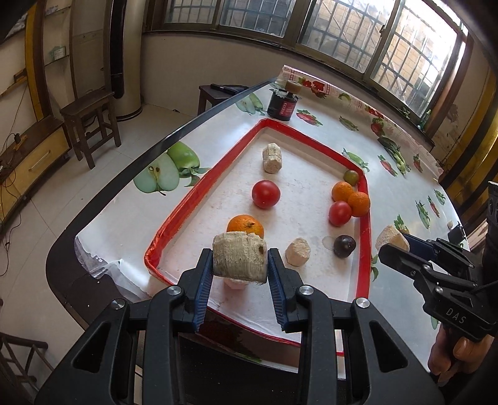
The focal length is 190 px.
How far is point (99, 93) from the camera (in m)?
0.94
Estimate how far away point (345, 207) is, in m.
0.22
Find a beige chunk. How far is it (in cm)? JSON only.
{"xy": [240, 259], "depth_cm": 10.2}
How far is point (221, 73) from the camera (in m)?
1.31
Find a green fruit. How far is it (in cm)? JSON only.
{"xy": [351, 176], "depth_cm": 28.9}
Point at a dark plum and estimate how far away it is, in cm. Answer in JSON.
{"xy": [345, 246], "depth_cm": 19.0}
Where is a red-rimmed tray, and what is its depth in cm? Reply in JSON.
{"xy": [199, 193], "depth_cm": 19.0}
